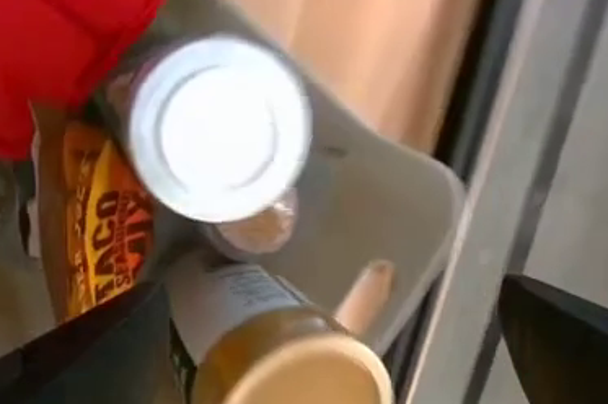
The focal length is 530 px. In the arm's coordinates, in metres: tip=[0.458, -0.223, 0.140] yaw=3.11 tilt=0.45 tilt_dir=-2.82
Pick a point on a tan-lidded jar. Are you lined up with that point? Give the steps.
Tan-lidded jar: at (287, 401)
Where the gripper would land: (226, 224)
Gap right in the image ≈ 0.001 m
Gap up in the image ≈ -0.041 m
Image right, in the arm's axes = (cos(yaw), sin(yaw)) = (cos(3.11), sin(3.11)) = (-1.000, 0.032)
Image up, in the arm's axes = (-sin(yaw), cos(yaw)) = (-0.032, -1.000)
Move = gap right * image right + gap up * image up = 0.001 * (-1.000, 0.032) + (-0.041) * (-0.032, -1.000) = (0.000, 0.041) m
Goal = tip + move = (0.458, -0.223) + (0.000, 0.041) = (0.458, -0.182) m
Length of the move = sqrt(0.000^2 + 0.041^2) = 0.041 m
Lined up (within 0.02 m)? 0.041 >= 0.02, so no
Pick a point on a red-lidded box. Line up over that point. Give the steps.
Red-lidded box: at (8, 25)
Where the gripper would land: (226, 224)
Gap right in the image ≈ -0.060 m
Gap up in the image ≈ 0.059 m
Image right, in the arm's axes = (cos(yaw), sin(yaw)) = (cos(3.11), sin(3.11)) = (-1.000, 0.032)
Image up, in the arm's axes = (-sin(yaw), cos(yaw)) = (-0.032, -1.000)
Move = gap right * image right + gap up * image up = -0.060 * (-1.000, 0.032) + 0.059 * (-0.032, -1.000) = (0.058, -0.061) m
Goal = tip + move = (0.458, -0.223) + (0.058, -0.061) = (0.516, -0.284) m
Length of the move = sqrt(0.058^2 + (-0.061)^2) = 0.084 m
Lined up to begin with (within 0.02 m)? 0.084 >= 0.02, so no
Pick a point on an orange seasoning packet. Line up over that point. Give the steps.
Orange seasoning packet: at (96, 237)
Where the gripper would land: (226, 224)
Gap right in the image ≈ -0.044 m
Gap up in the image ≈ 0.006 m, after correcting for the viewing angle (in raw pixels, the point is below the landing spot)
Image right, in the arm's axes = (cos(yaw), sin(yaw)) = (cos(3.11), sin(3.11)) = (-1.000, 0.032)
Image up, in the arm's axes = (-sin(yaw), cos(yaw)) = (-0.032, -1.000)
Move = gap right * image right + gap up * image up = -0.044 * (-1.000, 0.032) + 0.006 * (-0.032, -1.000) = (0.044, -0.007) m
Goal = tip + move = (0.458, -0.223) + (0.044, -0.007) = (0.502, -0.230) m
Length of the move = sqrt(0.044^2 + (-0.007)^2) = 0.045 m
Lined up to begin with (within 0.02 m)? 0.045 >= 0.02, so no
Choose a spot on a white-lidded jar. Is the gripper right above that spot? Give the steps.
White-lidded jar: at (220, 127)
Where the gripper would land: (226, 224)
Gap right in the image ≈ -0.016 m
Gap up in the image ≈ 0.036 m
Image right, in the arm's axes = (cos(yaw), sin(yaw)) = (cos(3.11), sin(3.11)) = (-1.000, 0.032)
Image up, in the arm's axes = (-sin(yaw), cos(yaw)) = (-0.032, -1.000)
Move = gap right * image right + gap up * image up = -0.016 * (-1.000, 0.032) + 0.036 * (-0.032, -1.000) = (0.015, -0.037) m
Goal = tip + move = (0.458, -0.223) + (0.015, -0.037) = (0.473, -0.260) m
Length of the move = sqrt(0.015^2 + (-0.037)^2) = 0.040 m
Lined up (within 0.02 m)? 0.040 >= 0.02, so no
